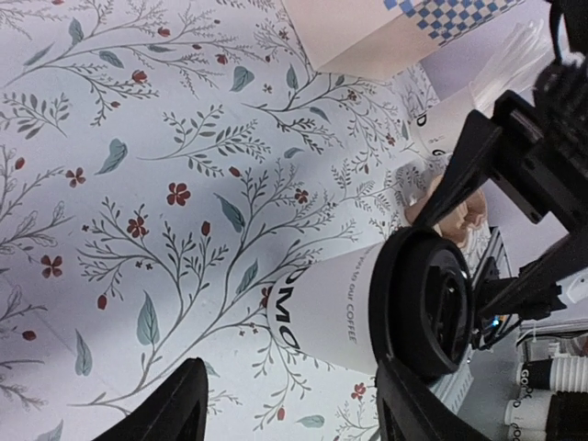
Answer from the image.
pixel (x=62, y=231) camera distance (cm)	15
